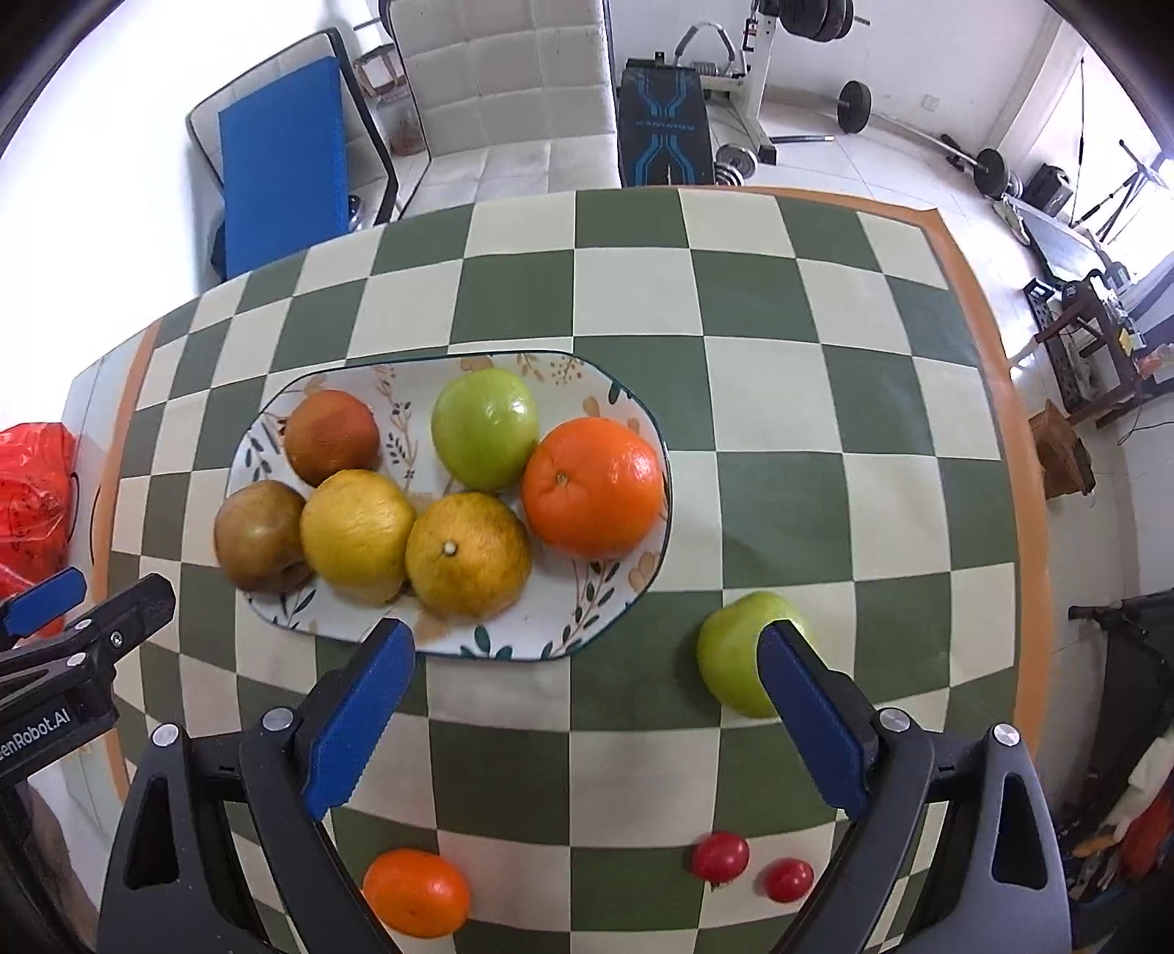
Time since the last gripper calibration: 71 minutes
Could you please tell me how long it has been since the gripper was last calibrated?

It has been 71 minutes since the last gripper calibration.

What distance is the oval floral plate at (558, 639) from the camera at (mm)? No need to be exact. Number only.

201

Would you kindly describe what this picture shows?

A robot gripper reaches over a table with a checked cloth, where various fruits sit on and around a patterned dish, with chairs and exercise equipment in the background.

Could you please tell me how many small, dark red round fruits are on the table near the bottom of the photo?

Two.

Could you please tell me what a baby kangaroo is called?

A joey.

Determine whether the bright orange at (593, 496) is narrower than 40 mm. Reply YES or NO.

NO

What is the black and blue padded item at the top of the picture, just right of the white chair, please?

It looks like a padded workout bench.

